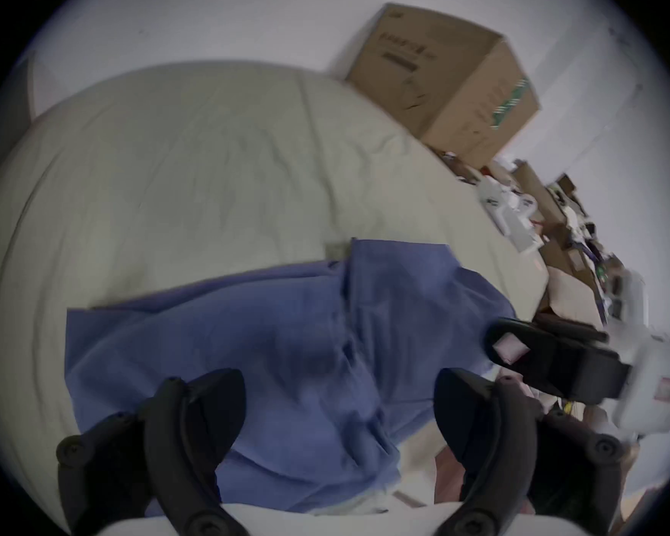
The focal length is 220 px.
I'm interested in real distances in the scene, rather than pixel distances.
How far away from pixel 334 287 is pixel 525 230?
673 mm

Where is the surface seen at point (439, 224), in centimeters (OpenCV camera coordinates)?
(17.8, -7.6, 34.0)

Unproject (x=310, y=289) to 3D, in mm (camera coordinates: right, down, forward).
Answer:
(-19, 17, 171)

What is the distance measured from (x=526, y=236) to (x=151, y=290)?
2.683 feet

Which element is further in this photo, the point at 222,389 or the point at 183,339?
the point at 183,339

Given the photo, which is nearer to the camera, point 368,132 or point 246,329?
point 246,329

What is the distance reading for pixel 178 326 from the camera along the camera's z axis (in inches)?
4.74

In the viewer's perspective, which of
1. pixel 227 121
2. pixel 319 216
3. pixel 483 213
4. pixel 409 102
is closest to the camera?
pixel 319 216

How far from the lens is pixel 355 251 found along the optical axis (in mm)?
200

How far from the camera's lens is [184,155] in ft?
0.670

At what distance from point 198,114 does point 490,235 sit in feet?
2.173

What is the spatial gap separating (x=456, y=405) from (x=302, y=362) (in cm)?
10.1

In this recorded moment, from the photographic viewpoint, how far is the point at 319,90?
0.512 metres

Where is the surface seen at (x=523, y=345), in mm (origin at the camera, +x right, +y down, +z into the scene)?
(135, 55, 110)

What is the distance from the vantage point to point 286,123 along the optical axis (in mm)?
320

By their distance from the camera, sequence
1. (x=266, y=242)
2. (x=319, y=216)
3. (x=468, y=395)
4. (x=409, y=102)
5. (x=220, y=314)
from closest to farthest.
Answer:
(x=468, y=395)
(x=220, y=314)
(x=266, y=242)
(x=319, y=216)
(x=409, y=102)

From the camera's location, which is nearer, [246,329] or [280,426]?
[280,426]

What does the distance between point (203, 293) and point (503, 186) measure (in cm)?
85.9

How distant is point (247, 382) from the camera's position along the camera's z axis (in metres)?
0.120

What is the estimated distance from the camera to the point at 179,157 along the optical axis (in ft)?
0.657

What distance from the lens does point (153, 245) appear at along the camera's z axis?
0.146 meters

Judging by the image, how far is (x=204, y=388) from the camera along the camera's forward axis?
0.063m

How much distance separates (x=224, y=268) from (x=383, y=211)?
0.216 metres
